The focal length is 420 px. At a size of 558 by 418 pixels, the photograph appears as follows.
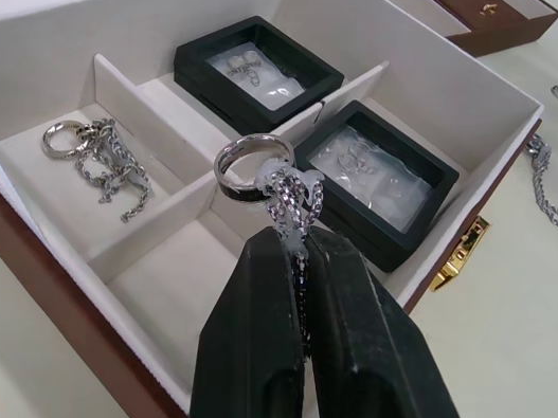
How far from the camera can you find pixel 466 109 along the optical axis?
23.2cm

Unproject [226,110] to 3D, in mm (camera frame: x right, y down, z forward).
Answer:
(-27, -51, 214)

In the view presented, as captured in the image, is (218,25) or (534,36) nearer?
(218,25)

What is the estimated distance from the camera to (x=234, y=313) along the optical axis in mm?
66

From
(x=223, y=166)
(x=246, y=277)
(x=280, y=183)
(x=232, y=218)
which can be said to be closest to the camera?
(x=246, y=277)

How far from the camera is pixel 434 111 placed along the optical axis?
0.796ft

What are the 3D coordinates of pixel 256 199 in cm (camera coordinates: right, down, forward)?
(-0.6, -0.3, 10.8)

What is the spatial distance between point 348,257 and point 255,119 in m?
0.140

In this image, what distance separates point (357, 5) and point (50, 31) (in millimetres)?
167

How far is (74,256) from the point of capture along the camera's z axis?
0.099 metres

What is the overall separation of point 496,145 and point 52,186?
0.726ft

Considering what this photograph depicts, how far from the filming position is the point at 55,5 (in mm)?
149

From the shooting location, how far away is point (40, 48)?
0.153m

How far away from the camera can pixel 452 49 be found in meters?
0.222

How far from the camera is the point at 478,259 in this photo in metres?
0.221

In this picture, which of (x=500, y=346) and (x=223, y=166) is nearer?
(x=223, y=166)

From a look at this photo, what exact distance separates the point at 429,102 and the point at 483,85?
29 mm
